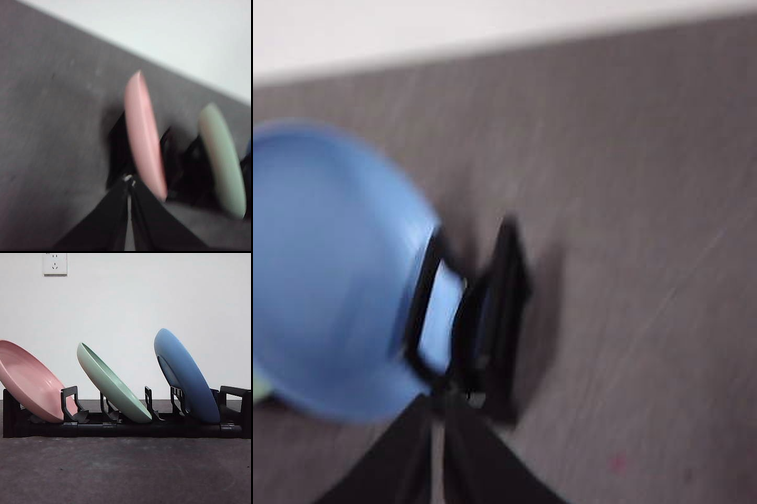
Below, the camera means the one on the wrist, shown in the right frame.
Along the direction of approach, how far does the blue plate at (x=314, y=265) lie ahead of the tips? 10in
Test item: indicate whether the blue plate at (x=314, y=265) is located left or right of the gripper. left
